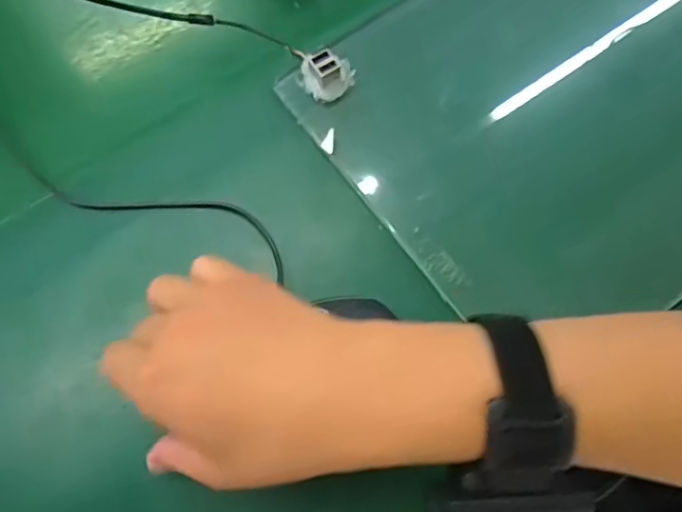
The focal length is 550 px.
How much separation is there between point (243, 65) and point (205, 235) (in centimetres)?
12.3

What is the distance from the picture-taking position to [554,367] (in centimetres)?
25.6

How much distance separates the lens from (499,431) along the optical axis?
21.6 cm

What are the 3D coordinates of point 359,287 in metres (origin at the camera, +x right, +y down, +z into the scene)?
(0.011, 0.020, 0.344)

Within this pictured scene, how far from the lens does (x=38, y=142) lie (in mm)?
348

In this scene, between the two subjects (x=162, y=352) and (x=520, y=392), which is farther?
(x=162, y=352)

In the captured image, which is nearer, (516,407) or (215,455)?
(516,407)

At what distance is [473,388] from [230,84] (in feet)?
0.887

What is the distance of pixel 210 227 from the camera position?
1.219 feet

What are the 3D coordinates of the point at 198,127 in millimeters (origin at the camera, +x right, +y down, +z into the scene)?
(-97, -88, 373)

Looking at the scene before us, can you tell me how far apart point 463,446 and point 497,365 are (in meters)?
0.035

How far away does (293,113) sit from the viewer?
1.236ft

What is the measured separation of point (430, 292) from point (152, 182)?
19.3 cm

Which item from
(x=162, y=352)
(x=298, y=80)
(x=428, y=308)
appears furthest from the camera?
(x=298, y=80)

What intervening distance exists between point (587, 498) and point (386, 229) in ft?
0.604

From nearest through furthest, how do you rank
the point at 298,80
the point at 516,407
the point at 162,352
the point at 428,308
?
the point at 516,407, the point at 162,352, the point at 428,308, the point at 298,80

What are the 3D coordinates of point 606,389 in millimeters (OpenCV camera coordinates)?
(123, 62, 254)

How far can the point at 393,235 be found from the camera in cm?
35.1

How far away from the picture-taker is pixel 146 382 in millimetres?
237

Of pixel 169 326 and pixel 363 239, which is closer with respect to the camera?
pixel 169 326

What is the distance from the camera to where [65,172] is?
0.352 m

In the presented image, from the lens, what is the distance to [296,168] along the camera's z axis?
1.220 ft
